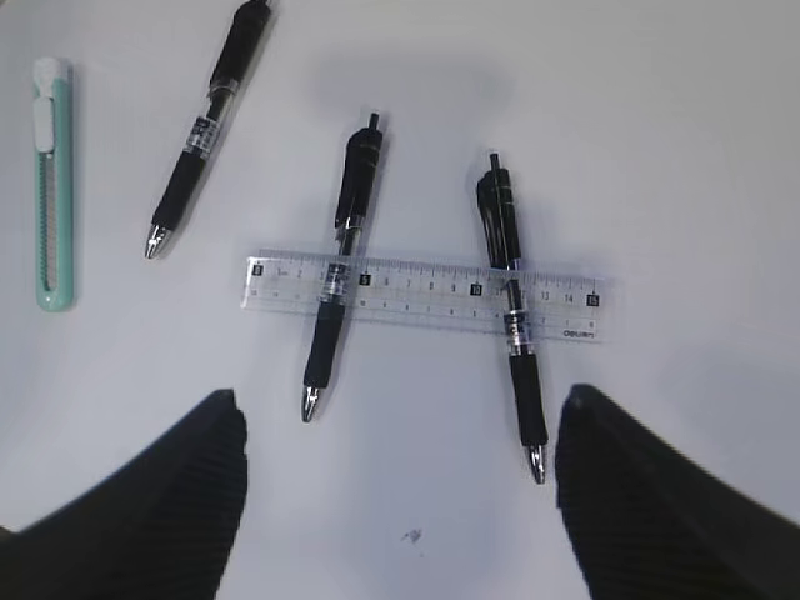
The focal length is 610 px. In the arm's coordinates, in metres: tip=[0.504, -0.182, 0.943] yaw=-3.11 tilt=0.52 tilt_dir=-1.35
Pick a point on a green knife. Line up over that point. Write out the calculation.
Green knife: pixel (54, 180)
Spot straight below the gripper: (428, 359)
Gap right in the picture ≈ -0.182 m
Gap up in the picture ≈ 0.089 m
Picture right, in the arm's axes = (cos(yaw), sin(yaw)) = (cos(-3.11), sin(-3.11)) = (-1.000, -0.032)
Picture up, in the arm's axes = (-sin(yaw), cos(yaw)) = (0.032, -1.000)
Move = gap right * picture right + gap up * picture up = -0.182 * (-1.000, -0.032) + 0.089 * (0.032, -1.000) = (0.185, -0.083) m
Target = tip + move = (0.504, -0.182) + (0.185, -0.083) = (0.689, -0.265) m
Distance to move = sqrt(0.185^2 + (-0.083)^2) = 0.203 m
Already lined up (within 0.02 m)? 0.203 >= 0.02, so no
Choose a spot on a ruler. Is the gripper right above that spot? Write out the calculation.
Ruler: pixel (426, 296)
Spot straight below the gripper: (428, 359)
Gap right in the picture ≈ 0.000 m
Gap up in the picture ≈ 0.028 m
Picture right, in the arm's axes = (cos(yaw), sin(yaw)) = (cos(-3.11), sin(-3.11)) = (-1.000, -0.032)
Picture up, in the arm's axes = (-sin(yaw), cos(yaw)) = (0.032, -1.000)
Move = gap right * picture right + gap up * picture up = 0.000 * (-1.000, -0.032) + 0.028 * (0.032, -1.000) = (0.001, -0.028) m
Target = tip + move = (0.504, -0.182) + (0.001, -0.028) = (0.505, -0.210) m
Distance to move = sqrt(0.001^2 + (-0.028)^2) = 0.028 m
Lined up (within 0.02 m)? 0.028 >= 0.02, so no
